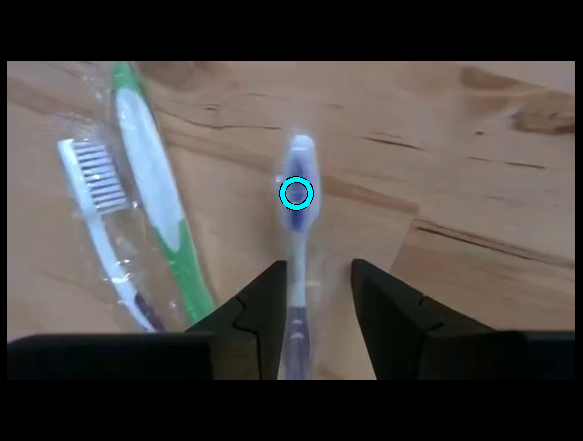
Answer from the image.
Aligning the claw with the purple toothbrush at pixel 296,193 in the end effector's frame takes 0.010 meters to the left and 0.028 meters up.
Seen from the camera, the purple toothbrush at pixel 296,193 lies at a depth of 0.102 meters.
